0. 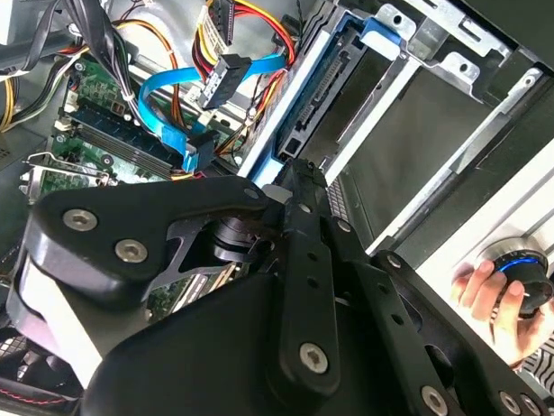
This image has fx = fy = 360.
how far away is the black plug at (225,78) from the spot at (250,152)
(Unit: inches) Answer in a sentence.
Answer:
The black plug at (225,78) lies at a distance from the spot at (250,152) of about 2.3 in.
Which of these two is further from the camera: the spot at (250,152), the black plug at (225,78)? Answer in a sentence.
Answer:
Of the two, the spot at (250,152) and the black plug at (225,78), the farther is the spot at (250,152).
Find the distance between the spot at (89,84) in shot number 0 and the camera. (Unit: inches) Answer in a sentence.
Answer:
The spot at (89,84) in shot number 0 has a depth from the camera of 11.7 in.
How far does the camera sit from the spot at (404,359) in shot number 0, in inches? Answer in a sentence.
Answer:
In camera coordinates, the spot at (404,359) in shot number 0 has a depth of 2.8 in.
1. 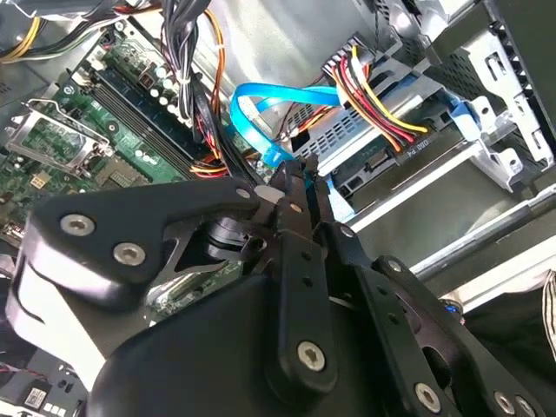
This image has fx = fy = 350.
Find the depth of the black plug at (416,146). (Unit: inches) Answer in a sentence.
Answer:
The black plug at (416,146) is at a depth of 6.5 in.
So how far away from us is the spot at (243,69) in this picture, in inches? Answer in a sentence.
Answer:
The distance from the camera to the spot at (243,69) is 11.8 in.
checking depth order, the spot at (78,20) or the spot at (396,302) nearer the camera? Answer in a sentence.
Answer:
Of the spot at (78,20) and the spot at (396,302), the shallower in depth is the spot at (396,302).
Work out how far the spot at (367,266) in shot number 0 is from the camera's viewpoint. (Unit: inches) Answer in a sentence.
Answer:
In camera coordinates, the spot at (367,266) in shot number 0 has a depth of 4.0 in.
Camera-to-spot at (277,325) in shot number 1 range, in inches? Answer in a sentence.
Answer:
The distance between the camera and the spot at (277,325) in shot number 1 comes out to 2.6 in.
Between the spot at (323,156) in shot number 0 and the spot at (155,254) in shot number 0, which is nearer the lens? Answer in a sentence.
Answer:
Between the spot at (323,156) in shot number 0 and the spot at (155,254) in shot number 0, the nearer to the camera turns out to be the spot at (155,254) in shot number 0.
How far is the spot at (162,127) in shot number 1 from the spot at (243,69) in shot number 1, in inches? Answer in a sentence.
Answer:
The spot at (162,127) in shot number 1 and the spot at (243,69) in shot number 1 sit about 3.4 in from each other.
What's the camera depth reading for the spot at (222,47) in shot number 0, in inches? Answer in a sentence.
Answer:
From where the picture was taken, the spot at (222,47) in shot number 0 is about 7.0 in away.
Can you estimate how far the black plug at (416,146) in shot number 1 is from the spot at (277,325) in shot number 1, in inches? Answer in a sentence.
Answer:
Between the spot at (277,325) in shot number 1 and the black plug at (416,146) in shot number 1, the distance is 5.2 in.
